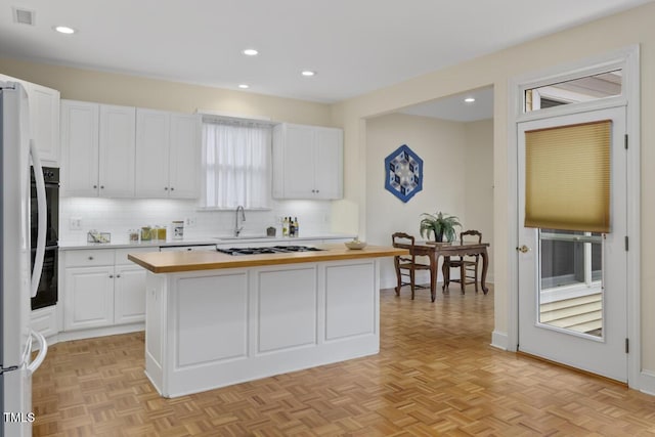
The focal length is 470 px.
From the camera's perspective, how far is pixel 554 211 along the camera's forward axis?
3.88 meters

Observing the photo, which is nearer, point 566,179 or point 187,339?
point 187,339

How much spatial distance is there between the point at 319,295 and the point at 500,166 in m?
2.10

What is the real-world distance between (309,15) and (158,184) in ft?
8.62

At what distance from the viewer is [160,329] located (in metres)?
3.25

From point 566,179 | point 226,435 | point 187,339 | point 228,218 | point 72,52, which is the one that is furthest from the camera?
point 228,218

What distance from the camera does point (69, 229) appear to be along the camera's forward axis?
4.95 m

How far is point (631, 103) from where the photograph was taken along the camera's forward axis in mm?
3377

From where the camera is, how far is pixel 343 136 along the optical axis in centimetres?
666

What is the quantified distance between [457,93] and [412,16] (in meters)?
1.39

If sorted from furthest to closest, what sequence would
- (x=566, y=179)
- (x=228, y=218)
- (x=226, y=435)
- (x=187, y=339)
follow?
(x=228, y=218) → (x=566, y=179) → (x=187, y=339) → (x=226, y=435)

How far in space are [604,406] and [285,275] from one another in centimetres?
235

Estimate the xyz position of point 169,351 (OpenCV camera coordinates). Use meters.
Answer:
(-1.07, 0.90, 3.15)

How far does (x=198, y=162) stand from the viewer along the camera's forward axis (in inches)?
216

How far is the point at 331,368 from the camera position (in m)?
3.73

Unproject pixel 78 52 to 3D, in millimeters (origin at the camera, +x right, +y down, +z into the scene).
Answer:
(-2446, -1627, 4578)

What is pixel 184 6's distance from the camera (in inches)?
139

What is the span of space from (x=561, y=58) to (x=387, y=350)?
9.51ft

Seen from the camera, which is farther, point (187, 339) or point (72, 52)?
point (72, 52)

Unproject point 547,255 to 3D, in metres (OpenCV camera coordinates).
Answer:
(1.90, 0.32, 4.03)

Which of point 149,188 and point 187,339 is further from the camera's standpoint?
point 149,188

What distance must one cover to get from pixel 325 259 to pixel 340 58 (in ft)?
7.49

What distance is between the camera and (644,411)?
2969mm
